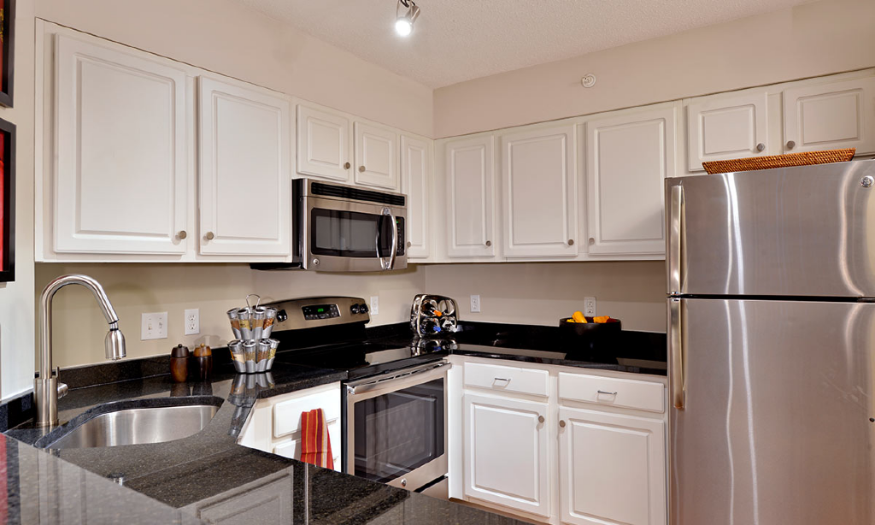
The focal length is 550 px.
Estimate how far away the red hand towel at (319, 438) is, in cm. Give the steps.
Edges: (318, 408), (318, 466)
True span ~ 21.3 cm
Apparent span = 466 - 408 = 58 px
Depth = focal length * true span / apparent span = 550 * 21.3 / 58 = 202.0 cm
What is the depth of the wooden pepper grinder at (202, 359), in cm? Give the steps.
Edges: (203, 342), (202, 381)
True span ~ 14.8 cm
Apparent span = sqrt((203 - 202)**2 + (381 - 342)**2) = 39 px
Depth = focal length * true span / apparent span = 550 * 14.8 / 39 = 208.7 cm
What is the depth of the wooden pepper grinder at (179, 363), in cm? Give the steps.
Edges: (180, 343), (178, 383)
True span ~ 14.9 cm
Apparent span = sqrt((180 - 178)**2 + (383 - 343)**2) = 40 px
Depth = focal length * true span / apparent span = 550 * 14.9 / 40 = 204.9 cm
